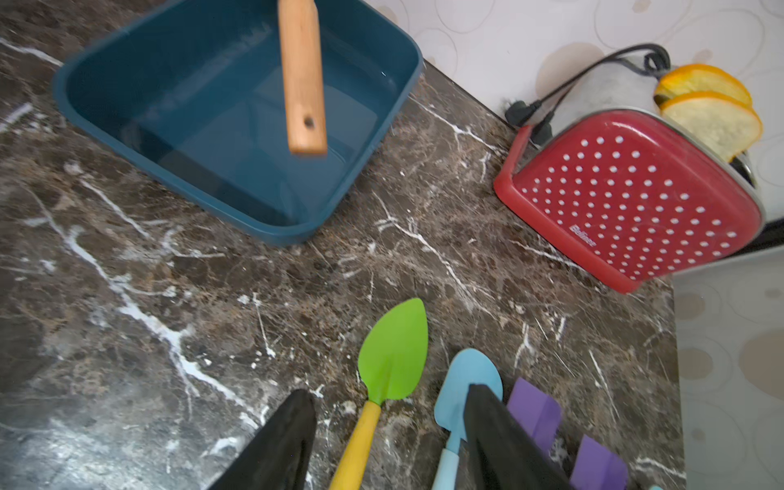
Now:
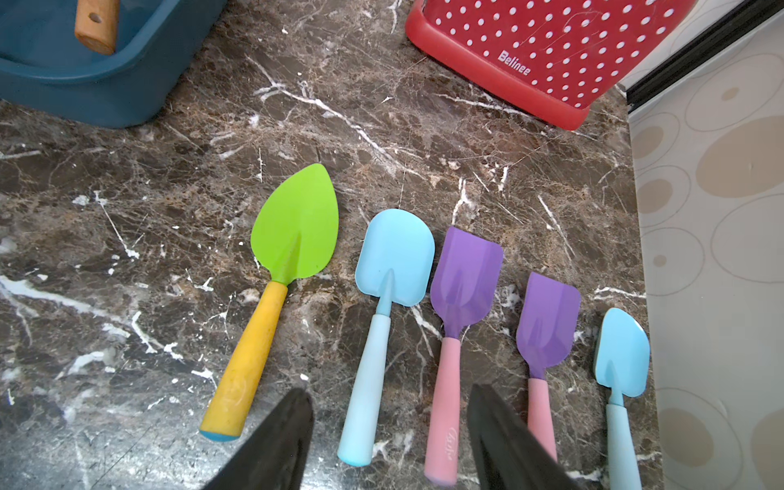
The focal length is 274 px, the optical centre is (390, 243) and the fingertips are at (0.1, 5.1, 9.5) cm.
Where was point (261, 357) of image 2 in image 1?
[360, 477]
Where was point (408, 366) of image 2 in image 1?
out of view
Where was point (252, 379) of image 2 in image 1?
out of view
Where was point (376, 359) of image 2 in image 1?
out of view
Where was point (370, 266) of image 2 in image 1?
[446, 400]
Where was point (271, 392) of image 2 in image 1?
out of view
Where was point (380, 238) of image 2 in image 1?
[458, 375]
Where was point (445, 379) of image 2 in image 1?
out of view
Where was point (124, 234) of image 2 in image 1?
[267, 333]
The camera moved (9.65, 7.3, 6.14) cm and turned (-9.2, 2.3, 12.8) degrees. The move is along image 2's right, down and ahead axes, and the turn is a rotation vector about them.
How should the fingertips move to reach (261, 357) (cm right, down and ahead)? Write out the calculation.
Same point in image 1: (360, 477)
Lens distortion: small
Corrected for the turn = (360, 477) rotated by (9.2, -2.3, -12.8) degrees = (395, 412)
Parallax in x = 395 − 261 = 134 px
Pixels from centre = 395 − 390 = 5 px
Depth = (focal length × move right − pixels from centre × move ahead) ÷ parallax = (274 × 9.65 − 5 × 6.14) ÷ 134 = (2644.1 − 30.7) ÷ 134 = 2613.4 ÷ 134 = 19.5 cm
Right of the camera ≈ -9.2 cm
Down from the camera ≈ 7.6 cm
From the fingertips = (right, down, depth) − fingertips = (-9.2, 7.6, 19.5) − (0.1, 5.1, 9.5) = (-9.3, 2.5, 10.0) cm
Between the fingers? no
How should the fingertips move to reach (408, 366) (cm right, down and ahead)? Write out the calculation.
Same point in image 1: out of view, so can't triangulate
Estimated depth ≈ 25.6 cm
Right of the camera ≈ 1.7 cm
Down from the camera ≈ 10.7 cm
From the fingertips = (right, down, depth) − fingertips = (1.7, 10.7, 25.6) − (0.1, 5.1, 9.5) = (1.6, 5.6, 16.1) cm
Between the fingers? no
